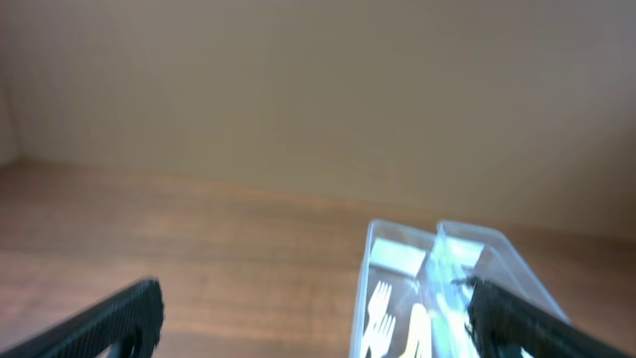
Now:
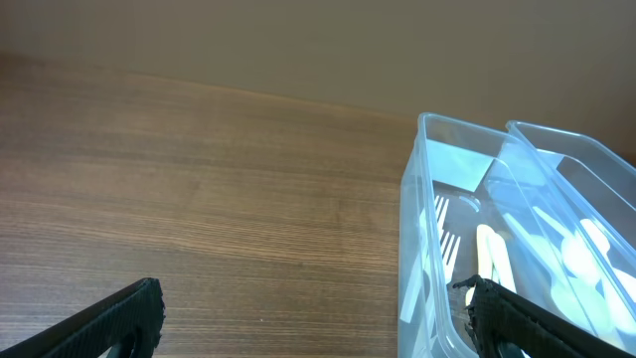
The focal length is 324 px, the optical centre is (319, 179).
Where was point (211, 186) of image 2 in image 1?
[216, 279]
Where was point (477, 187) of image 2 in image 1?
[418, 272]
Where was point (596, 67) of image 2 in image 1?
[514, 167]
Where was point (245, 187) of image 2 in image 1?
[242, 279]
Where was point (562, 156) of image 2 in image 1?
[483, 245]
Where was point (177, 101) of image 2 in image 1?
[188, 201]
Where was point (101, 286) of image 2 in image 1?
out of view
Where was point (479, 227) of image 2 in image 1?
[414, 306]
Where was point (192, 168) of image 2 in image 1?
[202, 264]
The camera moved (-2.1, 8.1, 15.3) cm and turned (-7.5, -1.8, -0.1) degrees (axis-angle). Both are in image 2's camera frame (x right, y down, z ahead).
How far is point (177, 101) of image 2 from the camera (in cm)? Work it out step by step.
In image 1: (188, 201)
Lens distortion: small
With the camera's turn undone = (188, 201) rotated by (7.5, 1.8, 0.1) degrees = (200, 158)
Shift in y = 158 - 101 = 57 px
Pixels from centre = 158 - 179 = -21 px
Depth = (focal length · move down - pixels from centre · move ahead) / shift = (324 · 8.1 - (-21) · 15.3) / 57 = (2624.4 - (-321.3)) / 57 = 2945.7 / 57 = 51.7 cm
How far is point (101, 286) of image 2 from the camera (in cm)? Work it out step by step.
In image 1: out of view, so can't triangulate
Depth ≈ 25.0 cm
